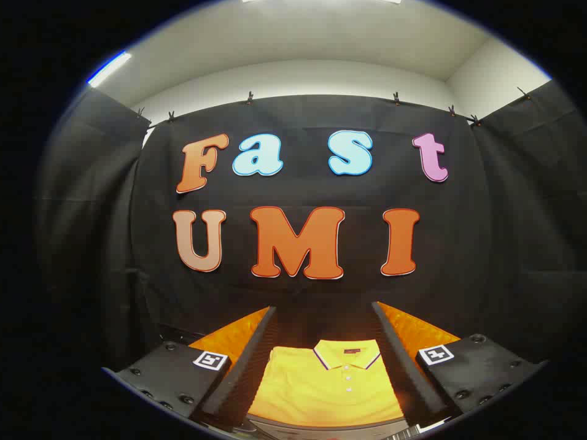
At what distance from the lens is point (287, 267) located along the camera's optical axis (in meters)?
0.791

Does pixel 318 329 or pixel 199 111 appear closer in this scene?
pixel 318 329

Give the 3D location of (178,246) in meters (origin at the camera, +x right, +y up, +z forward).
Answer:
(-0.601, -0.150, 0.892)

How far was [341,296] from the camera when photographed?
75.6cm

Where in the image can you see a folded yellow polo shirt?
(326, 383)

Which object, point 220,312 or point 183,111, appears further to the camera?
point 183,111

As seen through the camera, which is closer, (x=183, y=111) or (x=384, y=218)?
(x=384, y=218)

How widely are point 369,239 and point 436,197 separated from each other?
0.408m

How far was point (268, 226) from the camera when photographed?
0.818 metres

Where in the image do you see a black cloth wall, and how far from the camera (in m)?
[317,244], 0.783 m

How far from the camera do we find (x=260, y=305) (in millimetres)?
802

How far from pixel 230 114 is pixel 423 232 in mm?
1250

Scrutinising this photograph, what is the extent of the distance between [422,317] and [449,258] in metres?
0.363

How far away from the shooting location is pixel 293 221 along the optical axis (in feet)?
2.655

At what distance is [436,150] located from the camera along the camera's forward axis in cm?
75.4

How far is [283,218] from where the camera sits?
2.670 ft

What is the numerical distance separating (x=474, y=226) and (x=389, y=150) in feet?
2.075

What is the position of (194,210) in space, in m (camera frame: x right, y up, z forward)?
(-0.493, 0.053, 0.895)

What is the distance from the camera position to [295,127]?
88.5 centimetres
